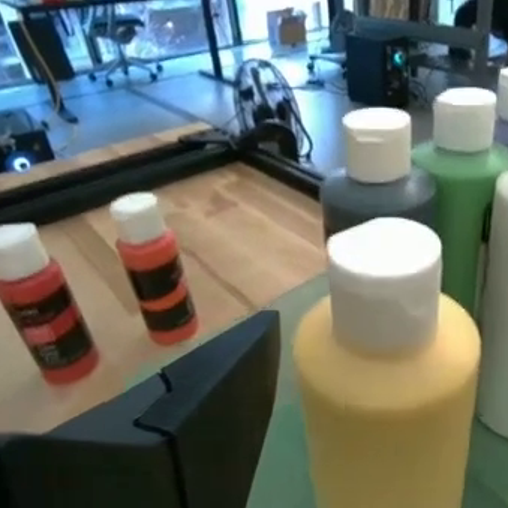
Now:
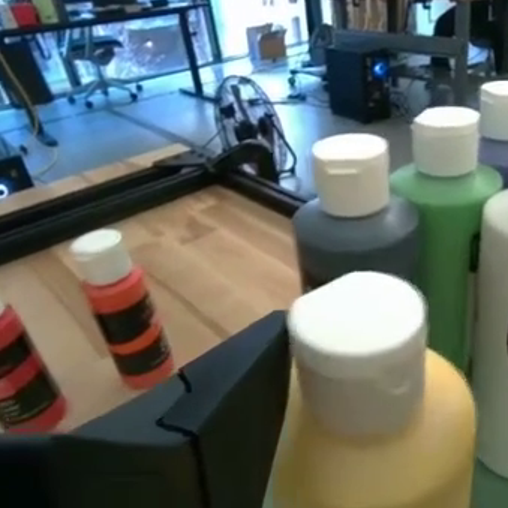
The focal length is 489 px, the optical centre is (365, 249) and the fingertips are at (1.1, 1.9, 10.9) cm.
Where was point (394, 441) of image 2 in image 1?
[407, 360]
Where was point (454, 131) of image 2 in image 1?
[472, 109]
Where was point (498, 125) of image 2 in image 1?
out of view
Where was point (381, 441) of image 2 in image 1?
[396, 357]
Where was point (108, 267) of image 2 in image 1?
[143, 227]
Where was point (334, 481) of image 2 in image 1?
[354, 387]
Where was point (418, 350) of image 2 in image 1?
[434, 285]
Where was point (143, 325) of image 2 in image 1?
[172, 285]
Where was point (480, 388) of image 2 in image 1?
[485, 344]
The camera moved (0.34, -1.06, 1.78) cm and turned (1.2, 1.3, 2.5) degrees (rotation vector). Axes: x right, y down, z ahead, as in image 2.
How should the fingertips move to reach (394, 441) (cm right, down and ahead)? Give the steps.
Same point in image 1: (407, 360)
Lens distortion: small
With the camera's turn undone = (407, 360) rotated by (-1.2, -1.3, -2.5) degrees = (401, 369)
Disparity in y = 369 - 441 = -72 px
Pixels from centre = 369 - 249 = 120 px
Depth = (focal length * move down - pixels from centre * move ahead) / disparity = (489 * (-1.06) - 120 * 1.78) / (-72) = (-518.34 - 213.6) / (-72) = -731.94 / (-72) = 10.2 cm
Right of the camera = (x - centre x) * depth / focal length = (394 - 365) * 10.2 / 489 = 0.6 cm
Down from the camera = (y - centre y) * depth / focal length = (441 - 249) * 10.2 / 489 = 4.0 cm
Offset = (right, down, depth) - fingertips = (0.6, 4.0, 10.2) - (1.1, 1.9, 10.9) = (-0.5, 2.1, -0.7) cm
Between the fingers? maybe
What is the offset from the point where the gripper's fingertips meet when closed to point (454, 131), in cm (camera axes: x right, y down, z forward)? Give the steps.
Same point in image 1: (472, 109)
Lens distortion: small
With the camera's turn undone = (472, 109) rotated by (-1.2, -1.3, -2.5) degrees = (454, 116)
Disparity in y = 116 - 131 = -15 px
Pixels from centre = 116 - 249 = -133 px
Depth = (focal length * move down - pixels from centre * move ahead) / disparity = (489 * (-1.06) - (-133) * 1.78) / (-15) = (-518.34 - (-236.74)) / (-15) = -281.6 / (-15) = 18.8 cm
Right of the camera = (x - centre x) * depth / focal length = (454 - 365) * 18.8 / 489 = 3.4 cm
Down from the camera = (y - centre y) * depth / focal length = (131 - 249) * 18.8 / 489 = -4.5 cm
Offset = (right, down, depth) - fingertips = (3.4, -4.5, 18.8) - (1.1, 1.9, 10.9) = (2.3, -6.4, 7.9) cm
Between the fingers? no
